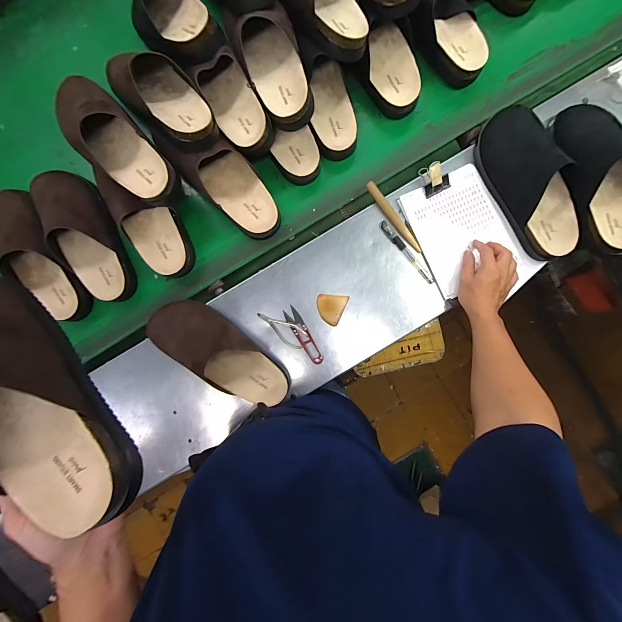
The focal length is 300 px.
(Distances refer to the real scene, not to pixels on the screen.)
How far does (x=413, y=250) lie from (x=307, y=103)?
314 millimetres

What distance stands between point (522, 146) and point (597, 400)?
1.259 meters

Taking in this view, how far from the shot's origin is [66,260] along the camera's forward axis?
0.553m

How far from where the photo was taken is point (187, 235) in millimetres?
579

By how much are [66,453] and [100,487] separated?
0.165 ft

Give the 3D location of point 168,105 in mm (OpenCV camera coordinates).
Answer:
(-245, -353, 510)

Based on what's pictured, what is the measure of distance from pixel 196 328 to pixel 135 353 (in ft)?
0.478

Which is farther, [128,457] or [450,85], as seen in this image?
[450,85]

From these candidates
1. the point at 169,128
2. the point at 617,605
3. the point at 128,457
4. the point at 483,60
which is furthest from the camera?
the point at 483,60

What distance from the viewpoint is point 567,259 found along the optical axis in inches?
41.49

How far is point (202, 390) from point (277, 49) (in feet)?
2.046

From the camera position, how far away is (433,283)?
1.829 ft

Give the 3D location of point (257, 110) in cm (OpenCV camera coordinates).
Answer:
(-9.3, -34.8, 51.5)

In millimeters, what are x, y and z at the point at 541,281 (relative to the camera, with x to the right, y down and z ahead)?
(967, -126, 1246)

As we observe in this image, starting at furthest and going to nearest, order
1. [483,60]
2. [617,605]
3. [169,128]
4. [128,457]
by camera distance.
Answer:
[483,60]
[169,128]
[128,457]
[617,605]

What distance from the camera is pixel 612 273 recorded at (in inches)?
22.22

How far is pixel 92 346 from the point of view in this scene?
23.94 inches

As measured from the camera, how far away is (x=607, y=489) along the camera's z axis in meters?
1.280

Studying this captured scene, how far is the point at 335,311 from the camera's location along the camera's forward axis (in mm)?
566

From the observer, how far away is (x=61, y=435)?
0.852ft

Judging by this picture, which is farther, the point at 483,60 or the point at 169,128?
the point at 483,60

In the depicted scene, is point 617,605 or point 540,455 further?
point 540,455

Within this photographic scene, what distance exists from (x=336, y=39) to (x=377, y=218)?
0.293 m
